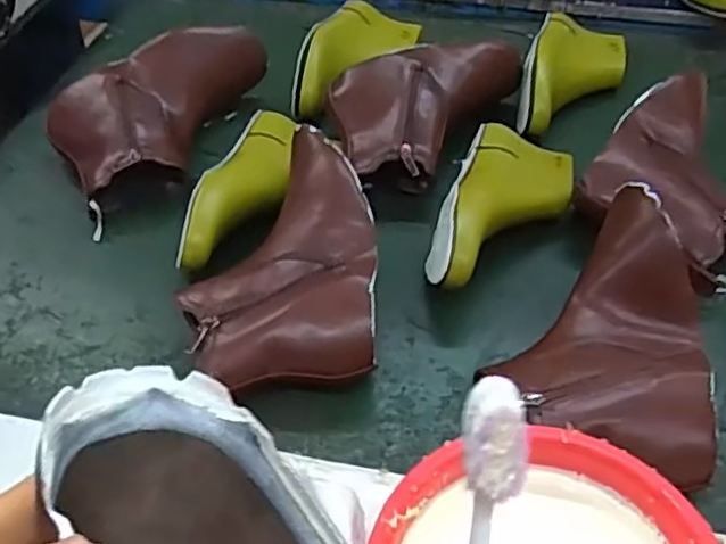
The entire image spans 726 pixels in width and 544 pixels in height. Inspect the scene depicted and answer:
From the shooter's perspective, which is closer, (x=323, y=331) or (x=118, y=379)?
(x=118, y=379)

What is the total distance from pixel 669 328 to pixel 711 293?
9.7cm

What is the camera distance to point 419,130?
74.7 cm

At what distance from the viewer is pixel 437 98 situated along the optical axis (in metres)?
0.765

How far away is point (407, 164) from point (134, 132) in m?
0.283

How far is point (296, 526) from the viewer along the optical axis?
0.247 metres

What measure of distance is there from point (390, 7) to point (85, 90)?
18.46 inches

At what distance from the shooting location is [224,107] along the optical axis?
0.863 metres

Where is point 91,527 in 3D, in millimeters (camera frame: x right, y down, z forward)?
(-90, 85, 244)

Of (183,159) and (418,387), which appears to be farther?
(183,159)

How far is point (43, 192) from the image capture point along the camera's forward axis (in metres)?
0.775

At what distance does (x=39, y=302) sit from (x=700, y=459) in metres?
0.561

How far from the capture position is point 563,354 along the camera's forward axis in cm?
55.7

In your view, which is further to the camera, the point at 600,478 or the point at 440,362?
the point at 440,362

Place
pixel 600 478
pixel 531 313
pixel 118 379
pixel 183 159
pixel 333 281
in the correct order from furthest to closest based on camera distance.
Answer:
1. pixel 183 159
2. pixel 531 313
3. pixel 333 281
4. pixel 600 478
5. pixel 118 379

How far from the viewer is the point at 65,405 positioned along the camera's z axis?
23.9 cm

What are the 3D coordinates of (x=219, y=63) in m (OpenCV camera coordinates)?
(-0.168, -0.244, 0.856)

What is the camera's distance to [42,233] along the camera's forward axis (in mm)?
730

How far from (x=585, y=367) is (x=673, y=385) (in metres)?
0.061

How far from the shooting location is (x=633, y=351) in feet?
1.826

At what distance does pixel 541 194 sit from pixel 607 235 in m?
0.094

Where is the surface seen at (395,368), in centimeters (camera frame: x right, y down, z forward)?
(2.7, 8.0, 60.9)

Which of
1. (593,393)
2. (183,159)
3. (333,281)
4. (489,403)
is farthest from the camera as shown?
(183,159)
